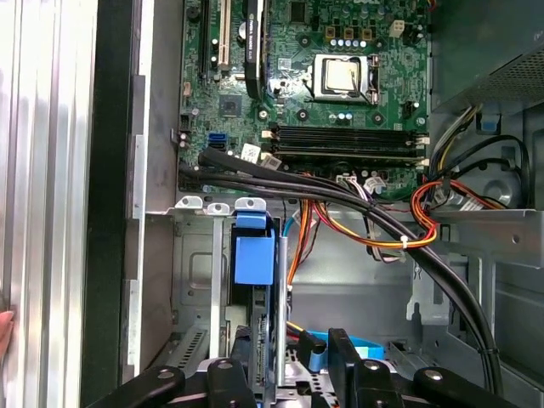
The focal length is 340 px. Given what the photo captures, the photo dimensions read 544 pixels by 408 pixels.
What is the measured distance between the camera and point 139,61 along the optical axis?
179 mm

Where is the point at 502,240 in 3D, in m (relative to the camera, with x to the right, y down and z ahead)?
(0.156, 0.022, 0.226)

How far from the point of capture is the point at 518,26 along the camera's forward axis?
22.8 cm

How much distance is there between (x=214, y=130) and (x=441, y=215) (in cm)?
22.5

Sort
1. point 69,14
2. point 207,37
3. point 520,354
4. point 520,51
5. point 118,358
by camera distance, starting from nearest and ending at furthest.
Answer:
point 118,358, point 520,51, point 520,354, point 207,37, point 69,14

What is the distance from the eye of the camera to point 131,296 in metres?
0.175

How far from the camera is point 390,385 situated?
0.306ft

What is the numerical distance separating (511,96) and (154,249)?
1.113ft

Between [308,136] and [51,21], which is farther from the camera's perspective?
[51,21]

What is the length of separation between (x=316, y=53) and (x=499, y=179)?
0.752 ft

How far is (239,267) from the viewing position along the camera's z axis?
0.611 feet

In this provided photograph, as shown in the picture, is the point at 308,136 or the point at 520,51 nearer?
the point at 520,51

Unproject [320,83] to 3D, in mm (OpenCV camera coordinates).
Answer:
(48, -122, 329)

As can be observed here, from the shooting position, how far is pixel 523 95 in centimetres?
29.8

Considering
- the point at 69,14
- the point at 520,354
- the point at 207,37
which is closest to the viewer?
the point at 520,354

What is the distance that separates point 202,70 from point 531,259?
0.994 ft

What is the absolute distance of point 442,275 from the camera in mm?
240

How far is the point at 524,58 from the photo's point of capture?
0.229 m

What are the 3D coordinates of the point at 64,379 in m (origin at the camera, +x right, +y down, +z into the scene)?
(-0.211, 0.174, 0.337)

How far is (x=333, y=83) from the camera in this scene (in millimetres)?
328

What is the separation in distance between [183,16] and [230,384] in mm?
352

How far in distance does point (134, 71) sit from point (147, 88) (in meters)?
0.010

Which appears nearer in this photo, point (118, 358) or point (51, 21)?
point (118, 358)
